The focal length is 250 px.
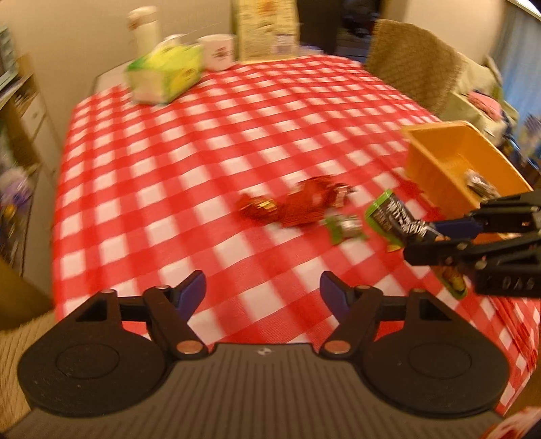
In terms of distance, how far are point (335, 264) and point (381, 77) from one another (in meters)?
1.075

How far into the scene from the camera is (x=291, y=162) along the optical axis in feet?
1.068

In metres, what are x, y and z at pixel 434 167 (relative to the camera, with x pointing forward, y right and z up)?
(0.264, 0.217, 0.058)

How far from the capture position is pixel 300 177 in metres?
0.309

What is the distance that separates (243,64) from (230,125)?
1.055 feet

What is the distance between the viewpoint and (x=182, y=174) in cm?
29.8

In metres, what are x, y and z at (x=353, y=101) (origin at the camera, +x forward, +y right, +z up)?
(0.478, 0.192, 0.239)

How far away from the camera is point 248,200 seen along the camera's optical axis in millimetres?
255

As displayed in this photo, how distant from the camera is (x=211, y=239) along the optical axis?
0.793ft

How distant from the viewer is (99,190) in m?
0.273

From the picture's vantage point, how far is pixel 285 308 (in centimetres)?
20.3

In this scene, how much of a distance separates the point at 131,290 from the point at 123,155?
211 millimetres

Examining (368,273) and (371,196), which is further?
(371,196)

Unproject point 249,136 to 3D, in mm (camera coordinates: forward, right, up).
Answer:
(357, -22, 113)

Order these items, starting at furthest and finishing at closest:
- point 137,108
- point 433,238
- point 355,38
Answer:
point 355,38 → point 137,108 → point 433,238

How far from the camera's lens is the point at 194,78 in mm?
449

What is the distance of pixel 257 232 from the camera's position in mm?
250

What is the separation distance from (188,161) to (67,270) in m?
0.201

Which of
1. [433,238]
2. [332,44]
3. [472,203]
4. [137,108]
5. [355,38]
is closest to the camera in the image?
[433,238]

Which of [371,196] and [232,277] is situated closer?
[232,277]

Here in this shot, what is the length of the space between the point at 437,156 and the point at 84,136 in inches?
24.80

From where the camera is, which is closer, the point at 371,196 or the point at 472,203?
the point at 472,203

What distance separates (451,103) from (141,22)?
211.0cm
